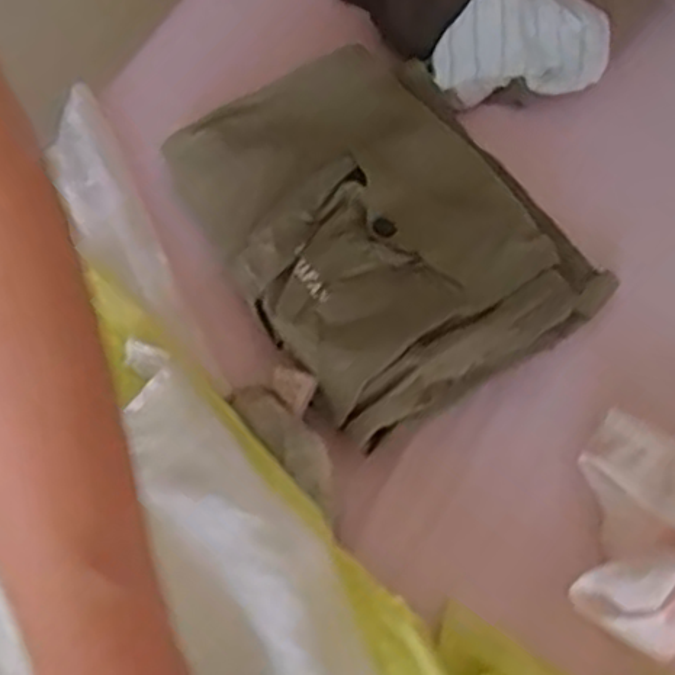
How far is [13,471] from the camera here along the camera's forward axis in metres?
0.29

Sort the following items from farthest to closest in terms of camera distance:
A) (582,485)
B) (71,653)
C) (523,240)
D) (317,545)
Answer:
(523,240), (582,485), (317,545), (71,653)

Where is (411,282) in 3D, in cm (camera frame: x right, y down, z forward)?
(4.6, -3.5, 57.2)

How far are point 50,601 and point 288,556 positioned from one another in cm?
19.6

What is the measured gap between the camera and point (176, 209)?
657 mm

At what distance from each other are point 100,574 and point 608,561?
31.4cm

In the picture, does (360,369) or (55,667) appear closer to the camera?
(55,667)

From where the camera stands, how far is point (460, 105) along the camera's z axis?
68.2cm

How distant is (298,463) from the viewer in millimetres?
537

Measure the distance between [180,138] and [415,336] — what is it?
240mm

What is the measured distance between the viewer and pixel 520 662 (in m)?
0.49

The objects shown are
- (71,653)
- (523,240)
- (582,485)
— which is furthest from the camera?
(523,240)

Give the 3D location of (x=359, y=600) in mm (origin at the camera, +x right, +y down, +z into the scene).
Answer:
(12, 135, 493)

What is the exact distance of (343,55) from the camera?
2.264 feet

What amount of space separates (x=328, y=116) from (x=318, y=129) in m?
0.01

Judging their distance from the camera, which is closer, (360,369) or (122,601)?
(122,601)

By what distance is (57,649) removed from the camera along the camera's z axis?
0.29m

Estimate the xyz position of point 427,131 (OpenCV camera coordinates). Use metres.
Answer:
(0.065, -0.148, 0.646)

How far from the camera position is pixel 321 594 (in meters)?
0.47

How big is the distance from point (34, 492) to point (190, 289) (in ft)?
1.16

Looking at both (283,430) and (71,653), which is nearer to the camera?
(71,653)

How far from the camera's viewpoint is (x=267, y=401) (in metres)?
0.57

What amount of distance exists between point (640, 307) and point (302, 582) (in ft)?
2.62
